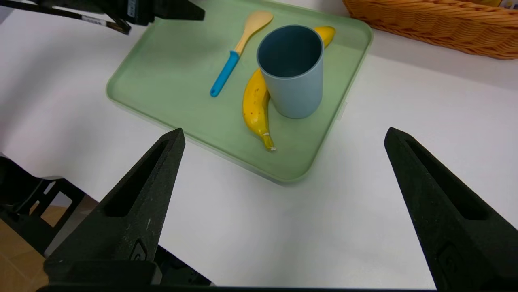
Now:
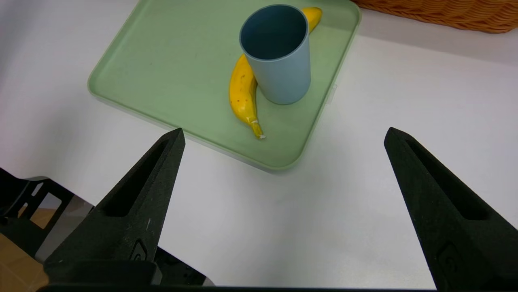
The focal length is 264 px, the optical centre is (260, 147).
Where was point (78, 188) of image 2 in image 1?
[90, 189]
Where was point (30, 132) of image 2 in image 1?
[49, 133]
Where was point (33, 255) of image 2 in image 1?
[42, 252]
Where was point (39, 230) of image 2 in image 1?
[48, 228]
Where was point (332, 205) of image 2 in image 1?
[338, 219]
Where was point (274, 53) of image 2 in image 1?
[289, 72]
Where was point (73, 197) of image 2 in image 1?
[84, 196]
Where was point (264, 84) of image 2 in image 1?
[277, 99]
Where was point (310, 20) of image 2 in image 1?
[324, 40]
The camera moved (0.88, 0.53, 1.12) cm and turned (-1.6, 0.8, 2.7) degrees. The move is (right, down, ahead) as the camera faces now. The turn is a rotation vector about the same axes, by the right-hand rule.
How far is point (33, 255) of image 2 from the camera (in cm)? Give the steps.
Same point in image 1: (42, 252)
Lens distortion: small
Without the rotation = (42, 252) rotated by (1.6, -0.8, -2.7) degrees = (43, 255)
Parallax in x = 43 − 33 = 10 px
Pixels from centre = 43 − 260 = -217 px
Depth = (focal length × move right − pixels from centre × move ahead) / parallax = (264 × 0.88 − (-217) × 1.12) / 10 = (232.32 − (-243.04)) / 10 = 475.36 / 10 = 47.5 cm
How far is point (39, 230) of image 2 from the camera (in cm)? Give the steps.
Same point in image 1: (48, 228)
Lens distortion: small
Without the rotation = (48, 228) rotated by (1.6, -0.8, -2.7) degrees = (48, 231)
Parallax in x = 48 − 39 = 9 px, too small to triangulate
Depth ≈ 50.0 cm
